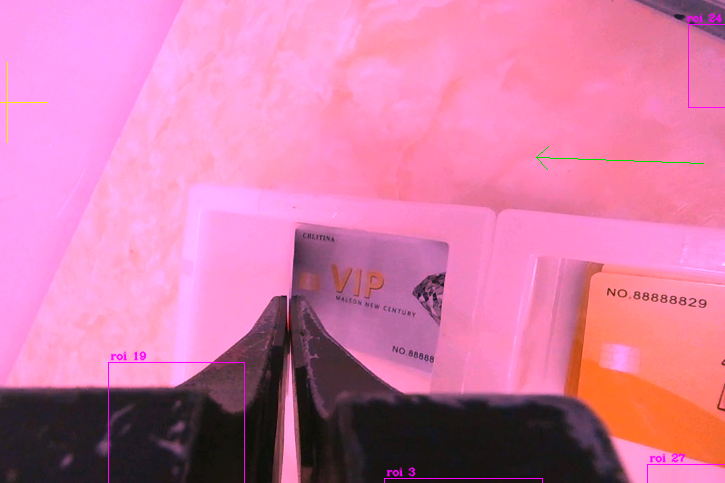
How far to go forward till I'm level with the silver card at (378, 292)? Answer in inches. Approx. 0.9 inches.
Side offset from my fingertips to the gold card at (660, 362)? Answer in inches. 4.6 inches to the right.
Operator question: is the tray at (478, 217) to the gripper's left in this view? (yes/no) No.
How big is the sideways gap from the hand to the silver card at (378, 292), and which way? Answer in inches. 1.4 inches to the right.
